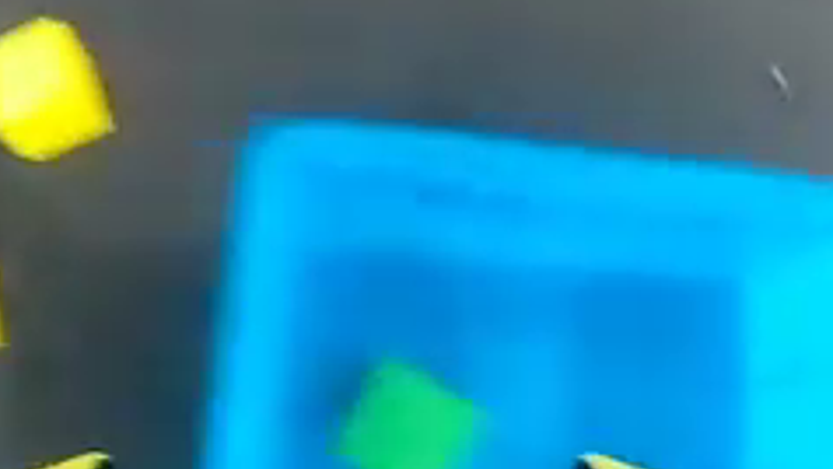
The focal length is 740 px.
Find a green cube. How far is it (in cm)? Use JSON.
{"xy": [411, 432], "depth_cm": 18.4}
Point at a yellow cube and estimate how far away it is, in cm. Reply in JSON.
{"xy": [40, 89], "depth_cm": 21.1}
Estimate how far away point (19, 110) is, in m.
0.209
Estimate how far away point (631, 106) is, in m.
0.250
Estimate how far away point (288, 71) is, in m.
0.248
